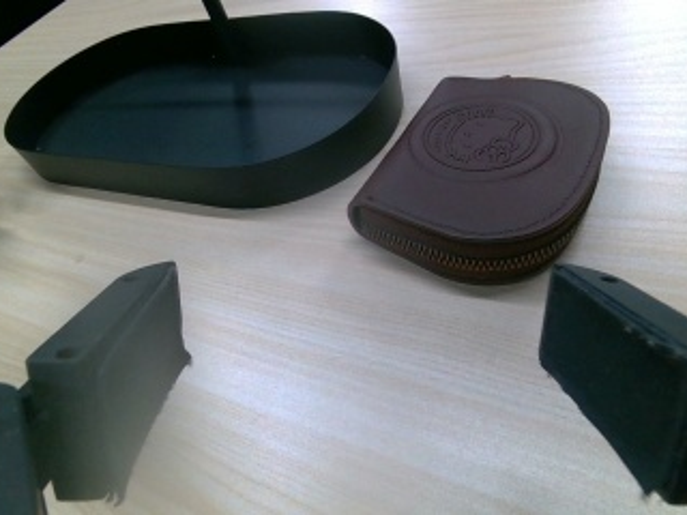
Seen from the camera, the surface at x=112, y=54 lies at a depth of 382 mm.
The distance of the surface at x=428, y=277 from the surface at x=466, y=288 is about 16 mm.
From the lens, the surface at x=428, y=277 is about 197 mm away.
